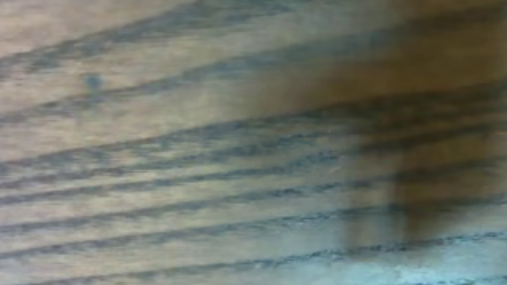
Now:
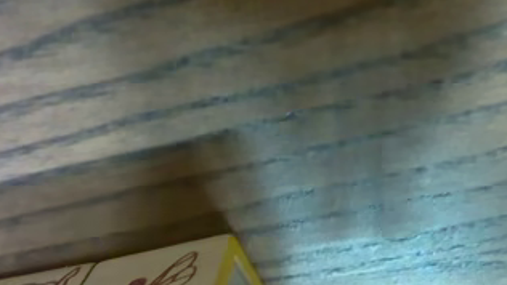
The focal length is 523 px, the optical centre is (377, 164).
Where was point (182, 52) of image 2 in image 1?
[390, 281]
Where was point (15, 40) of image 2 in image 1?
[270, 254]
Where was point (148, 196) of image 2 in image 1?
out of view
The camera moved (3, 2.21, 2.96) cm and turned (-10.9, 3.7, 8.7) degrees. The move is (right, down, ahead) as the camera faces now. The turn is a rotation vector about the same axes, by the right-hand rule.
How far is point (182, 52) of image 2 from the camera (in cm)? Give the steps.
In image 1: (390, 281)
Lens distortion: small
Corrected for the turn = (390, 281) rotated by (10.9, -3.7, -8.7) degrees = (366, 179)
Disparity in x = 366 - 182 = 184 px
Pixels from centre = 366 - 377 = -11 px
Depth = (focal length * move right - pixels from centre * move ahead) / disparity = (523 * 3 - (-11) * 2.96) / 184 = (1569 - (-32.56)) / 184 = 1601.56 / 184 = 8.7 cm
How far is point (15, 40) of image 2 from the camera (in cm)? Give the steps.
In image 1: (270, 254)
Lens distortion: small
Corrected for the turn = (270, 254) rotated by (10.9, -3.7, -8.7) degrees = (244, 172)
Disparity in x = 244 - 15 = 229 px
Pixels from centre = 244 - 377 = -133 px
Depth = (focal length * move right - pixels from centre * move ahead) / disparity = (523 * 3 - (-133) * 2.96) / 229 = (1569 - (-393.68)) / 229 = 1962.68 / 229 = 8.6 cm
